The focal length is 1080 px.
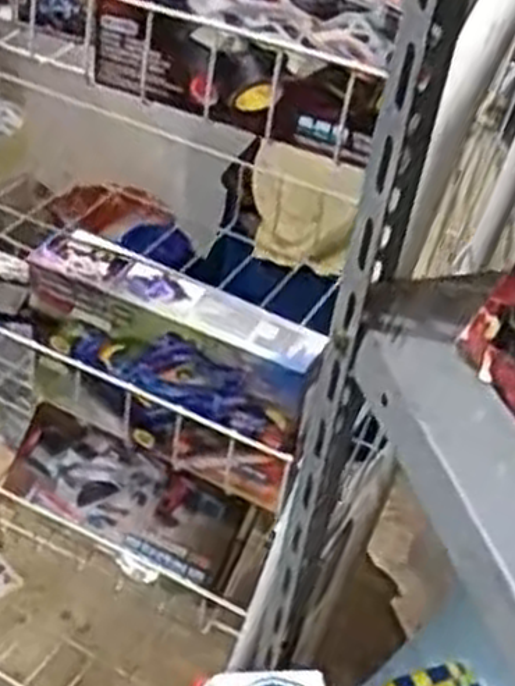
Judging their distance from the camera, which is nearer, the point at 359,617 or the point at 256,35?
the point at 256,35

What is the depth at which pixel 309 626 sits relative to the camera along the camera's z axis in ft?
4.514

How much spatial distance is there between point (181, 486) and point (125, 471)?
0.189 feet

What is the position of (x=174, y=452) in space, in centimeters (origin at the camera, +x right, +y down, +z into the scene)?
(-6.5, 8.5, 83.7)

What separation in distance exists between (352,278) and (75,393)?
1.081 ft

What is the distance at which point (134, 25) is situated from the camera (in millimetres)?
686

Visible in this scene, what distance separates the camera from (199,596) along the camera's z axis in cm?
95.8

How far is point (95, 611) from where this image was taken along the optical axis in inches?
69.82

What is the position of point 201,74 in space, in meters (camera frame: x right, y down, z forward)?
(-0.036, -0.170, 0.684)

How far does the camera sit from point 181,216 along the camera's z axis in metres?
2.181

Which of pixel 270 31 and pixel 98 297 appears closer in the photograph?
pixel 270 31

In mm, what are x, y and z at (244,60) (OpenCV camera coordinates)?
(-9, -174, 665)

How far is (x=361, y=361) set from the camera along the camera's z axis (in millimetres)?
618

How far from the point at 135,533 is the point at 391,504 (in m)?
1.071

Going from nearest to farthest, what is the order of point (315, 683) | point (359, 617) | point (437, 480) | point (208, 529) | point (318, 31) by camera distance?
point (437, 480) → point (318, 31) → point (315, 683) → point (208, 529) → point (359, 617)

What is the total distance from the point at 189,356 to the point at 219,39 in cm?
23.0

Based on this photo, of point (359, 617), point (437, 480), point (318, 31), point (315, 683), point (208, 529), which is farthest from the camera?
point (359, 617)

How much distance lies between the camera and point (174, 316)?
0.769 meters

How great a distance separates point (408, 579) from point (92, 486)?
1054 mm

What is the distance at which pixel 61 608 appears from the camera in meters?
1.785

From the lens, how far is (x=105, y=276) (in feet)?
2.608

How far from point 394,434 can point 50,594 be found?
132.5 cm

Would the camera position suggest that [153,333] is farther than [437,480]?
Yes
